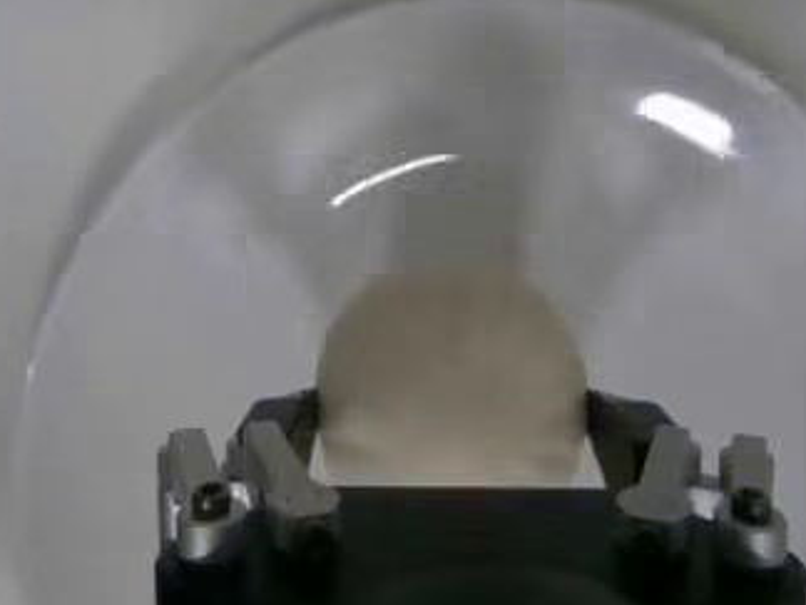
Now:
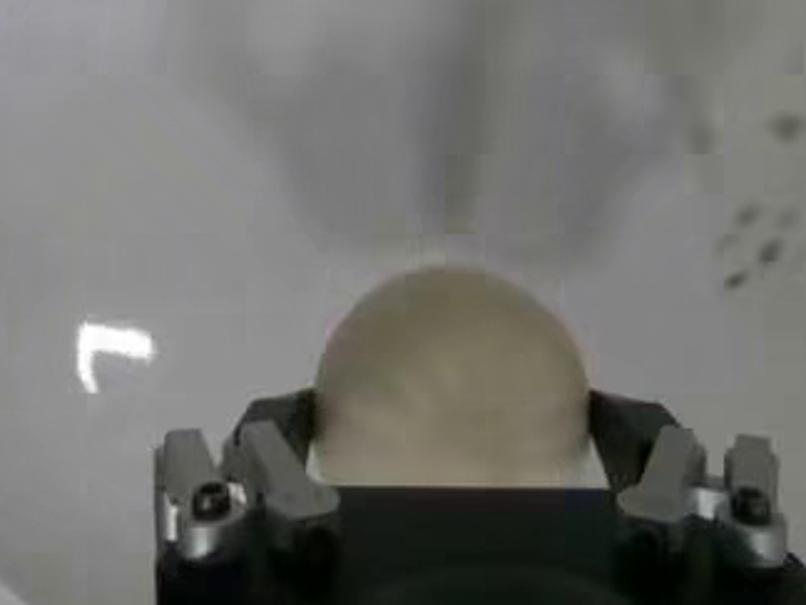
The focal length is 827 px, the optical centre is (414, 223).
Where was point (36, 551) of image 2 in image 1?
out of view
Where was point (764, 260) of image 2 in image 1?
out of view
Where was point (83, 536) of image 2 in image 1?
out of view
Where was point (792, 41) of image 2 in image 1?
out of view
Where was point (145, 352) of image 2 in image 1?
hidden
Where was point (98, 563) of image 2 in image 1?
out of view
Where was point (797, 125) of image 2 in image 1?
out of view
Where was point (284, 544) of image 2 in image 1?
on the gripper
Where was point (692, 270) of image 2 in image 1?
out of view
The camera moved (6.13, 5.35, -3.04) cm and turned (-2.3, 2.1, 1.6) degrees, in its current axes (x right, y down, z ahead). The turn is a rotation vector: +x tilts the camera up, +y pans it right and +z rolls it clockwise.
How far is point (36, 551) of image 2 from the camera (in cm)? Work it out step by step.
Match in image 1: out of view, so can't triangulate
Depth by eye ≈ 30.6 cm
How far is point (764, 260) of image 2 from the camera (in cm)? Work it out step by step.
Match in image 1: out of view, so can't triangulate
Depth by eye ≈ 35.6 cm
